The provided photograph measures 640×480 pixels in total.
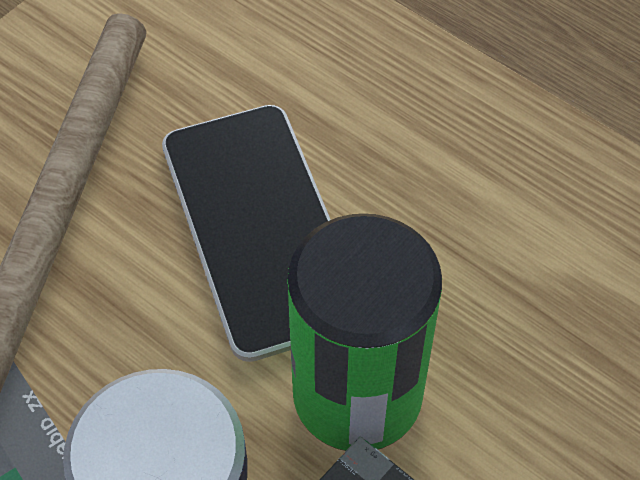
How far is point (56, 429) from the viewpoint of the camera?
0.60 m

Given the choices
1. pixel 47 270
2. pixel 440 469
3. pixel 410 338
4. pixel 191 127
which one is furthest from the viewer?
pixel 191 127

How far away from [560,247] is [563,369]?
74 millimetres

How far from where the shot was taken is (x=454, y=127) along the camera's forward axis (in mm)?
703

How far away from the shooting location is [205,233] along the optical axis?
0.65 metres

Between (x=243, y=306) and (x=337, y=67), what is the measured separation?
6.99 inches

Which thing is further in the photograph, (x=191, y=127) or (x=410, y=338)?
(x=191, y=127)

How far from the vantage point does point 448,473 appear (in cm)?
58.9

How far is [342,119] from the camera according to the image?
70.6 cm

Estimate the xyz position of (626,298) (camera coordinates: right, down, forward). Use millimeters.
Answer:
(164, 31, 642)

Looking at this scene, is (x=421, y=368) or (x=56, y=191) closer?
(x=421, y=368)

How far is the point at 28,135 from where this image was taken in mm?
700

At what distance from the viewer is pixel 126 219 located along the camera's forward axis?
0.67 meters

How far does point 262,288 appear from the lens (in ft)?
2.08

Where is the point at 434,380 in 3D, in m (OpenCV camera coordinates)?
(0.059, 0.072, 0.616)

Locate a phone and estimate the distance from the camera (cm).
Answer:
(246, 218), 65.9 cm

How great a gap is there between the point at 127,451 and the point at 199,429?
0.114ft

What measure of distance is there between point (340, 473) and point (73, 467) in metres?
0.12
